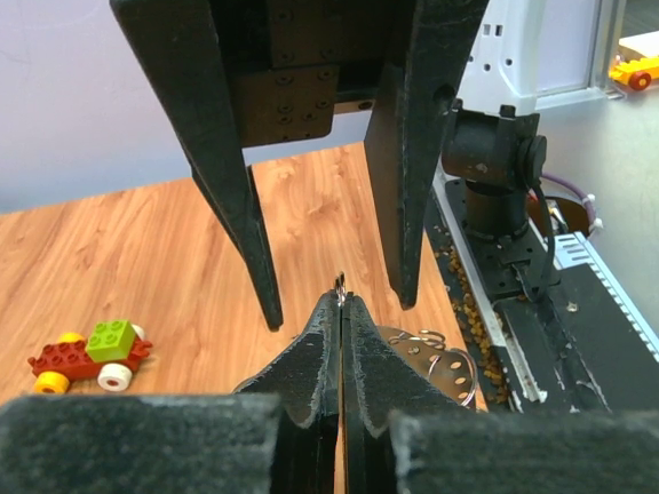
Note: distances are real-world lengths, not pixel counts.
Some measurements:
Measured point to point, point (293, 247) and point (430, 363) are 227 mm apart.
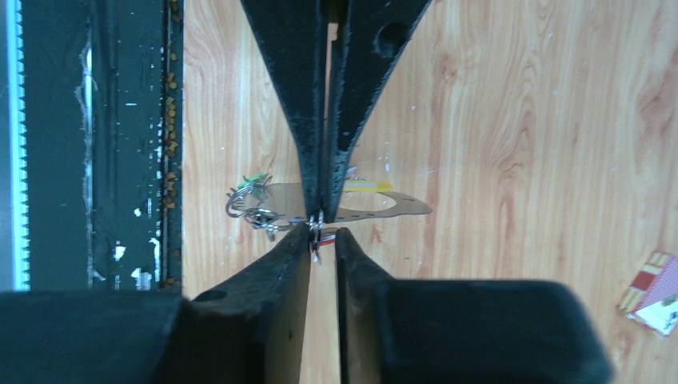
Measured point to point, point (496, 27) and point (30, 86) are 468 mm apart.
